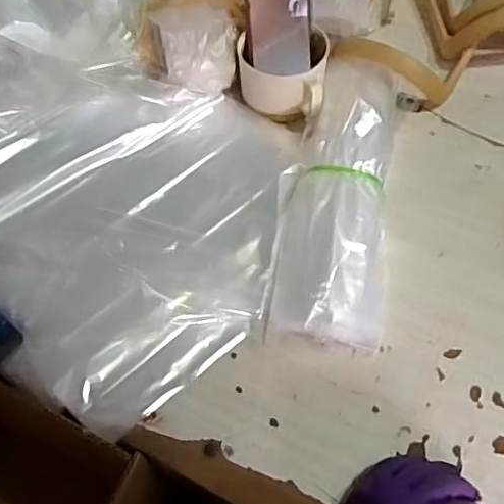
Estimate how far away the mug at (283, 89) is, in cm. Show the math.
Endpoints: (313, 26), (313, 114)
Real size ≈ 11.0 cm
Size in pixels = 114 - 26 = 88 px
Focal length ≈ 600 px
Distance = focal length × real size / size in pixels = 600 × 11.0 / 88 = 75.0 cm
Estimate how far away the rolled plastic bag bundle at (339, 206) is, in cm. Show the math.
Endpoints: (355, 62), (320, 341)
Real size ≈ 31.4 cm
Size in pixels = √((355 - 320)² + (341 - 62)²) = 281 px
Distance = focal length × real size / size in pixels = 600 × 31.4 / 281 = 67.0 cm
